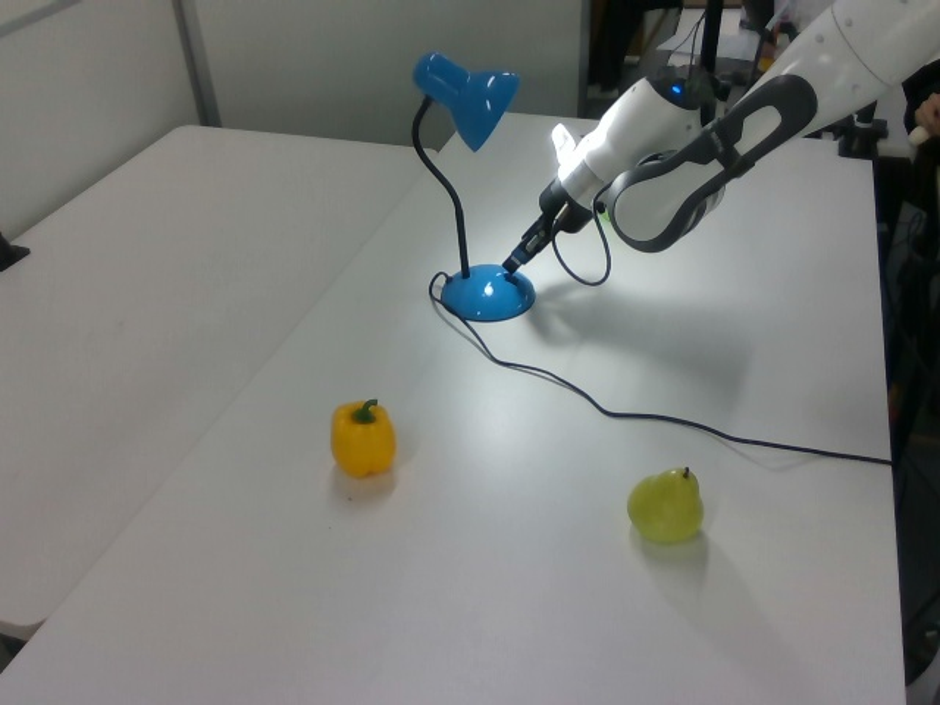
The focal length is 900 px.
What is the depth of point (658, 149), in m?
1.079
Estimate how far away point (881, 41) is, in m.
0.876
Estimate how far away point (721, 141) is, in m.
0.952
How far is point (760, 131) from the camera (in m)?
0.932
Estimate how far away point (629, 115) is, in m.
1.063
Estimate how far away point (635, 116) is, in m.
1.059
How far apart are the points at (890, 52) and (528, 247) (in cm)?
49.0
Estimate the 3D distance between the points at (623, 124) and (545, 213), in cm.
17.0
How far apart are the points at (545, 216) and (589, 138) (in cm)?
12.1
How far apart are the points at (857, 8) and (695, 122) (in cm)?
22.1
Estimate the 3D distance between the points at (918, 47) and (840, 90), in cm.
7.7
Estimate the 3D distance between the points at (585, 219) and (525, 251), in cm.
9.0
